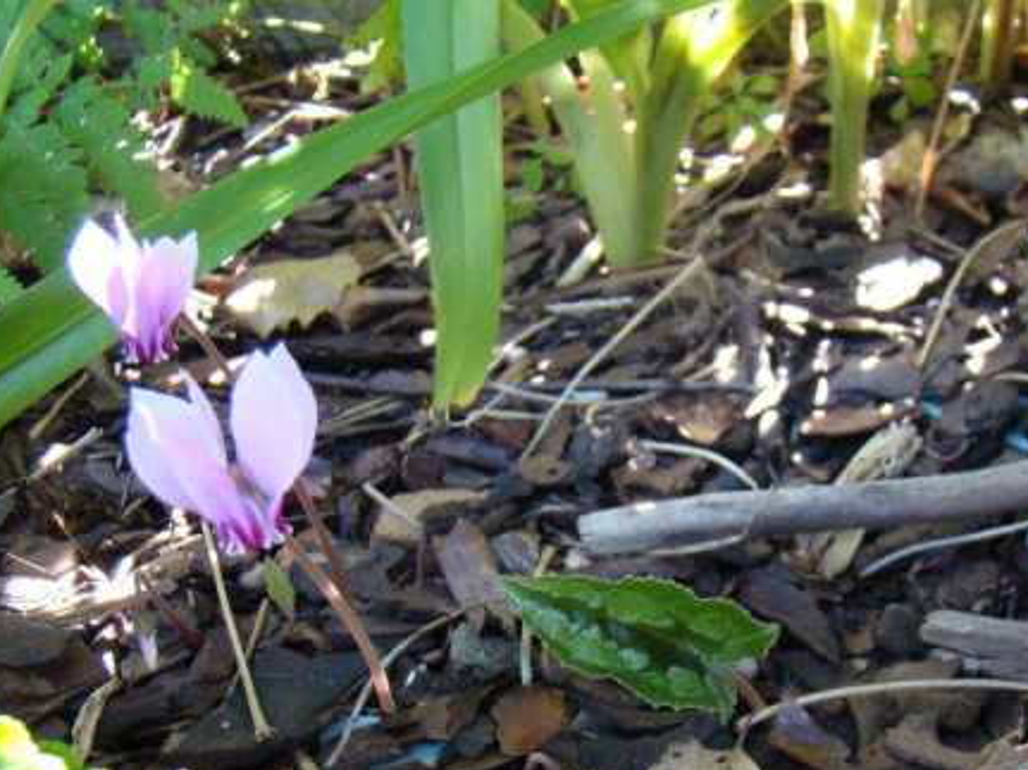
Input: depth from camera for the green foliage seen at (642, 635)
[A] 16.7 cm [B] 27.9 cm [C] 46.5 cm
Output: B
